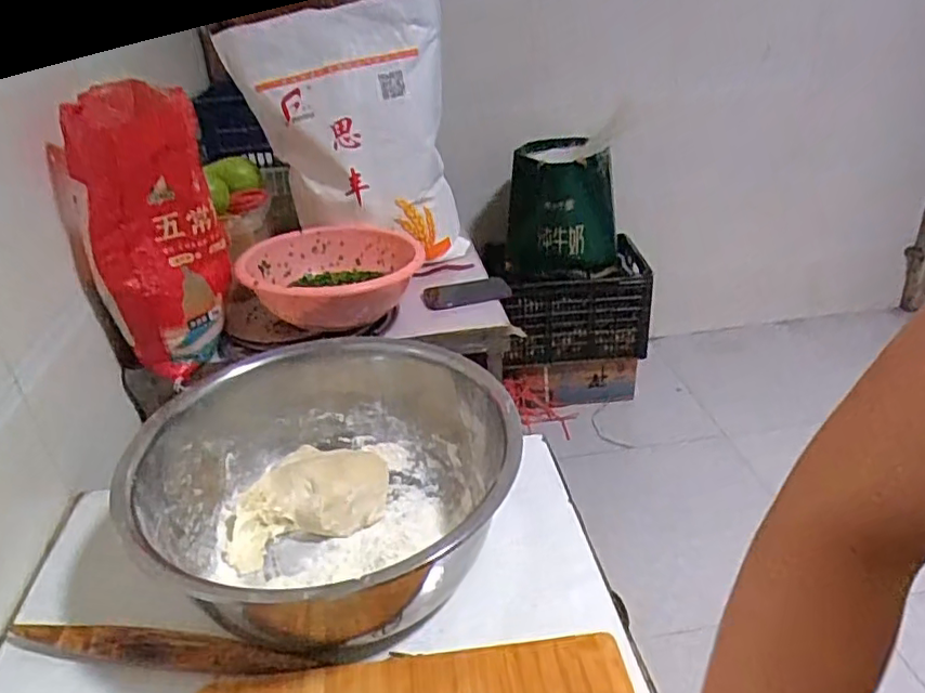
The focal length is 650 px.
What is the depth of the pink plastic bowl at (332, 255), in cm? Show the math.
Opposite edges: (234, 262), (425, 260)
Real size ≈ 31.6 cm
Apparent size = sqrt((425 - 234)^2 + (262 - 260)^2) = 191 px
Distance = focal length * real size / apparent size = 650 * 31.6 / 191 = 107.5 cm
